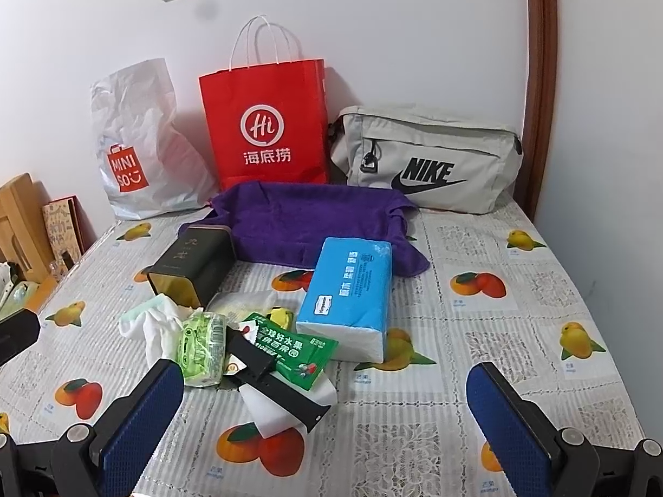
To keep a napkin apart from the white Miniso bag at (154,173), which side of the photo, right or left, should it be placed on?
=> Right.
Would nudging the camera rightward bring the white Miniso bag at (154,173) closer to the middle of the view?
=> No.
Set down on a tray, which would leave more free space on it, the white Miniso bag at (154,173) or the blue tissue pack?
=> The blue tissue pack.
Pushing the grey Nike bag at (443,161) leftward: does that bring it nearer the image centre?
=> Yes.
